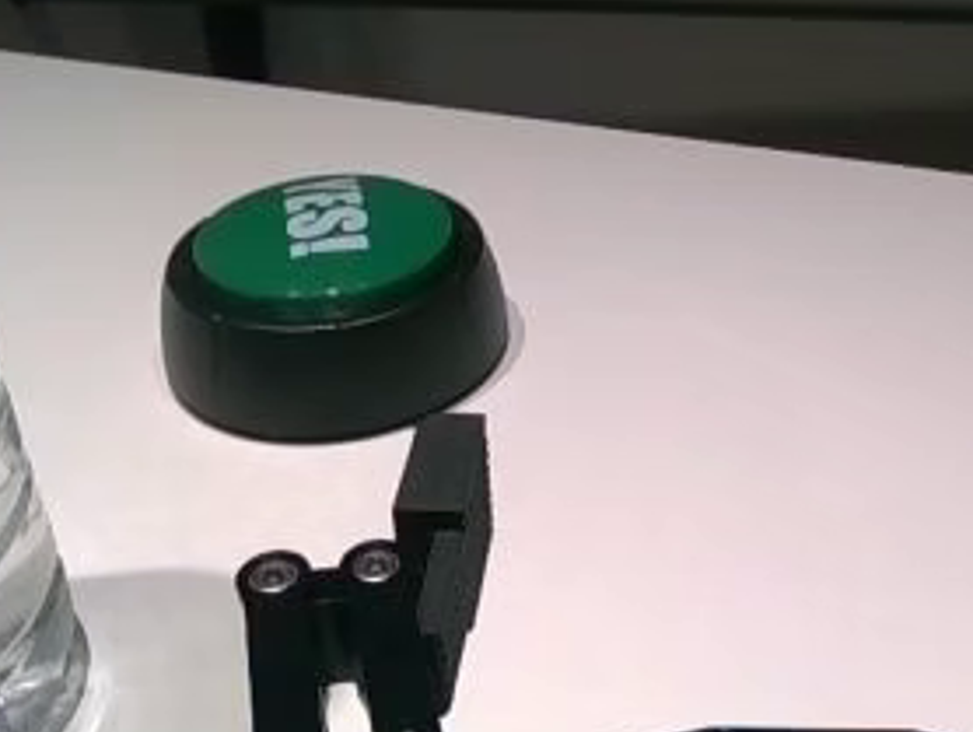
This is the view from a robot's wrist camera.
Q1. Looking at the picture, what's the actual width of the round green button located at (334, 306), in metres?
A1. about 0.083 metres

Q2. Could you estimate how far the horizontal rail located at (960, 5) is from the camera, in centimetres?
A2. about 73.9 centimetres

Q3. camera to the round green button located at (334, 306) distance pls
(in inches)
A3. about 12.5 inches

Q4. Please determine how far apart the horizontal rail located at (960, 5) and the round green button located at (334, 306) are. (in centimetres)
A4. about 50.4 centimetres

